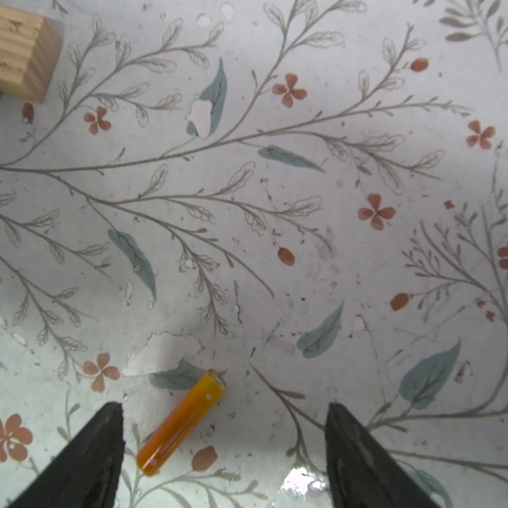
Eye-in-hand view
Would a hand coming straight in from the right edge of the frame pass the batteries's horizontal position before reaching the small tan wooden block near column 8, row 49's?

yes

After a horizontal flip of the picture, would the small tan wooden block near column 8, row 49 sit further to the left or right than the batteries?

right

